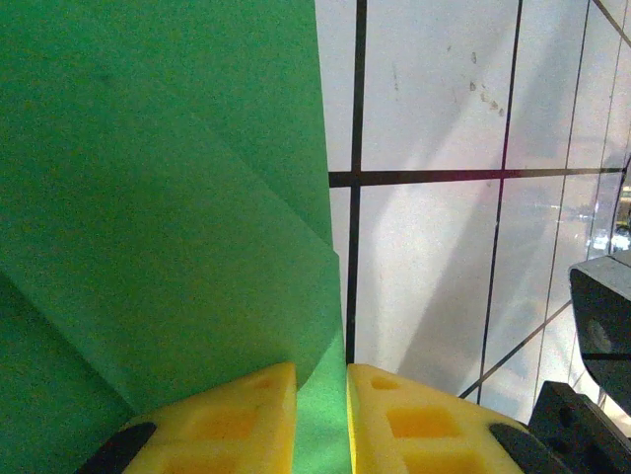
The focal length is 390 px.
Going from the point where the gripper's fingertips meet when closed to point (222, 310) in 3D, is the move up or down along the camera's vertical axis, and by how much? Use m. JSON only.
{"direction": "up", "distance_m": 0.020}

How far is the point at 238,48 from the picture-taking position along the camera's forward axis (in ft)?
0.238

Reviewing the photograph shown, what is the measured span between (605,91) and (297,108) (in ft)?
0.996

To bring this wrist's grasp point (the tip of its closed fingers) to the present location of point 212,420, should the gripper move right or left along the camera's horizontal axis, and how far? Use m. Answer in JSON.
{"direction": "left", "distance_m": 0.019}

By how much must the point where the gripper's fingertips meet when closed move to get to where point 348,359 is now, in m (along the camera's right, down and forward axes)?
(0.009, 0.001, 0.020)

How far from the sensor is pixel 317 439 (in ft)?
0.335

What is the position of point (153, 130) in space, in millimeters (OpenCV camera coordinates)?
(-27, -18, 65)

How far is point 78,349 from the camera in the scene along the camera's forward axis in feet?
0.205

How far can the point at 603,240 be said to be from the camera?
14.28 inches

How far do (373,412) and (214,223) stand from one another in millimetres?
45

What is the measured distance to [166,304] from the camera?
0.232 ft

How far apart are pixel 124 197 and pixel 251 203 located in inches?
0.95

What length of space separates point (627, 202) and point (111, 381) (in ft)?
1.520

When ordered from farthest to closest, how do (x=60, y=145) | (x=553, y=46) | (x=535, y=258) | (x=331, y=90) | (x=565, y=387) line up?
(x=535, y=258), (x=553, y=46), (x=565, y=387), (x=331, y=90), (x=60, y=145)

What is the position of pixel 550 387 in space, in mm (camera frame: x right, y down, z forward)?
(91, 57, 149)

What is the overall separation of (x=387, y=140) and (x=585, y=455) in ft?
0.397

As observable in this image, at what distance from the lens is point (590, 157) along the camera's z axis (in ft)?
0.913

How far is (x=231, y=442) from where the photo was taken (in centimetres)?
5.9

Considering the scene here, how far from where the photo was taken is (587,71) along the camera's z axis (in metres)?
0.239

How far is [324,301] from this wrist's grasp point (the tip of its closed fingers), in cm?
1.9

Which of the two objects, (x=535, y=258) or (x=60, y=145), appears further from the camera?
(x=535, y=258)

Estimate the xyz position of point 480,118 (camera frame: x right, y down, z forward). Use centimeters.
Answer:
(6.4, -4.6, 14.8)

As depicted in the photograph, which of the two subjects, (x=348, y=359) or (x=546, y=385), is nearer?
(x=348, y=359)

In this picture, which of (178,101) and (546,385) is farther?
(546,385)

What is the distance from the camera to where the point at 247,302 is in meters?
0.082

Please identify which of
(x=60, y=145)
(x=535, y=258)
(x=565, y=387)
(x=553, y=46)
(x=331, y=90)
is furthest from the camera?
(x=535, y=258)

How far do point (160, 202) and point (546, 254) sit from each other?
24.2 cm
